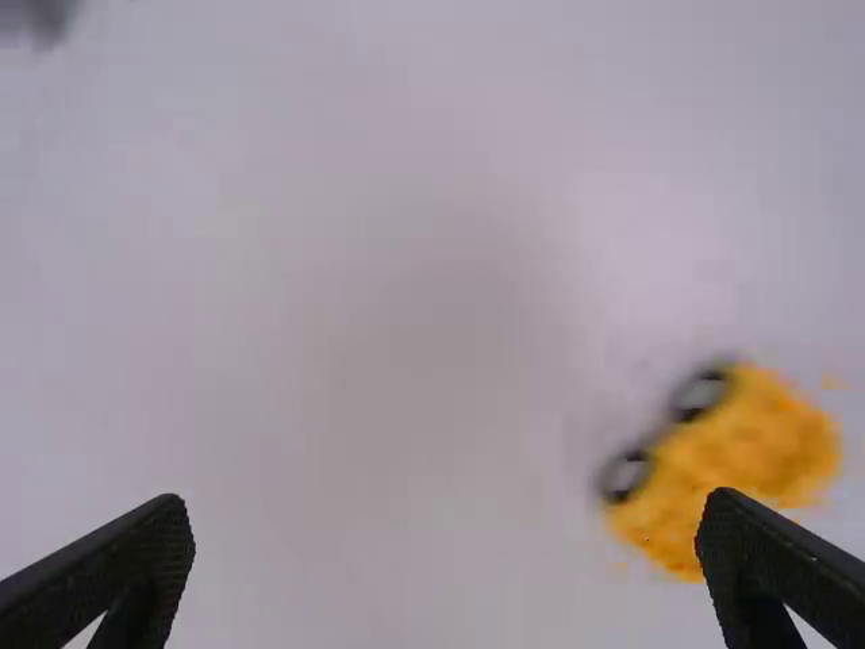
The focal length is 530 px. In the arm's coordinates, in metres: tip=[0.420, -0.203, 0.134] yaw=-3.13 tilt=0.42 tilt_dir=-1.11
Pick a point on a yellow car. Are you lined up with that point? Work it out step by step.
Yellow car: pixel (738, 467)
Where the gripper would land: (509, 375)
Offset right in the picture ≈ 0.098 m
Offset up in the picture ≈ -0.034 m
Picture right, in the arm's axes = (cos(yaw), sin(yaw)) = (cos(-3.13), sin(-3.13)) = (-1.000, -0.012)
Picture up, in the arm's axes = (-sin(yaw), cos(yaw)) = (0.012, -1.000)
Move = offset right * picture right + offset up * picture up = 0.098 * (-1.000, -0.012) + (-0.034) * (0.012, -1.000) = (-0.098, 0.033) m
Goal = tip + move = (0.420, -0.203) + (-0.098, 0.033) = (0.322, -0.170) m
Distance to move = sqrt((-0.098)^2 + 0.033^2) = 0.103 m
Lined up (within 0.02 m)? 0.103 >= 0.02, so no
